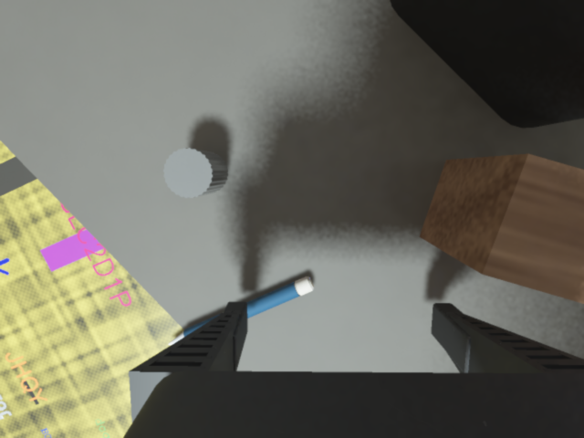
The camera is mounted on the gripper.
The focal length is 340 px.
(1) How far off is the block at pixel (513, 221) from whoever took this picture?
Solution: 11.1 cm from the camera.
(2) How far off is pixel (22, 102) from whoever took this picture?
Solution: 17.7 cm from the camera.
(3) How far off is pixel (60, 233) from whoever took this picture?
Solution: 18.6 cm from the camera.
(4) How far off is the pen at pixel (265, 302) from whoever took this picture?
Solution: 17.8 cm from the camera.
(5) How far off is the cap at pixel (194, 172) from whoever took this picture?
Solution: 14.8 cm from the camera.
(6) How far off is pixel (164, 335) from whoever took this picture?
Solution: 19.2 cm from the camera.
